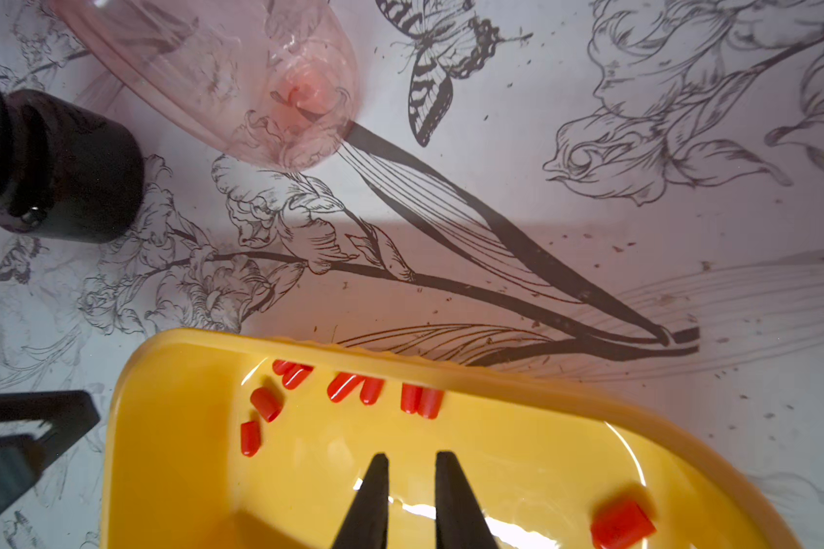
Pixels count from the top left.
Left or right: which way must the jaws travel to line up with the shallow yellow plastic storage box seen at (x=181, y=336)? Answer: left
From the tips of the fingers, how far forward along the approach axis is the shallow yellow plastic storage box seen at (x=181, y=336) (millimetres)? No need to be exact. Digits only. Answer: 51
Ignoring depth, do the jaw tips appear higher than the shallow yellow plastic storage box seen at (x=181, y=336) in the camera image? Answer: no
